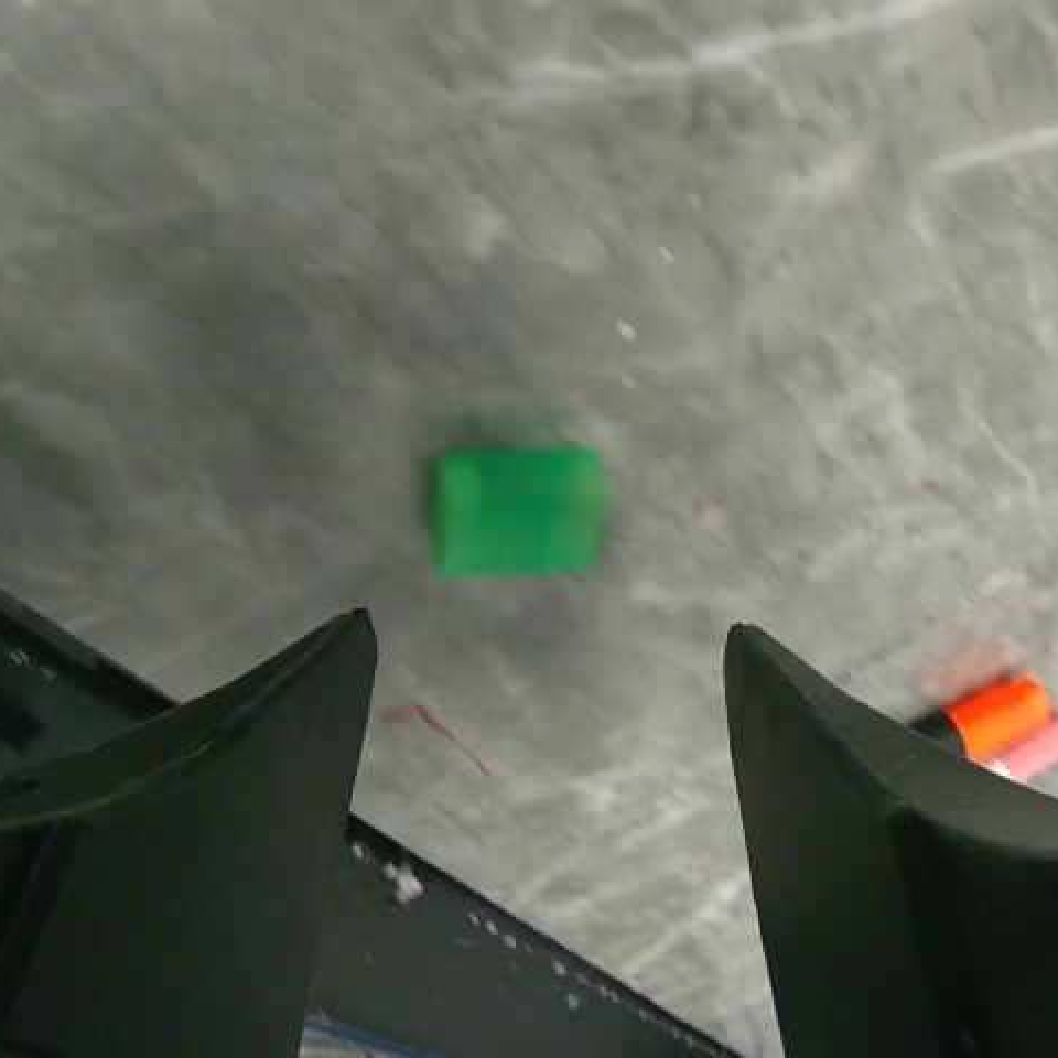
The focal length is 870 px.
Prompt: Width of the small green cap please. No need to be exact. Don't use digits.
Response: twenty-five millimetres

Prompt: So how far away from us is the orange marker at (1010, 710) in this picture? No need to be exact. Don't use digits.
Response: two hundred ninety-one millimetres

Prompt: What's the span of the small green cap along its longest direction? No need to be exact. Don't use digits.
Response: thirty-six millimetres

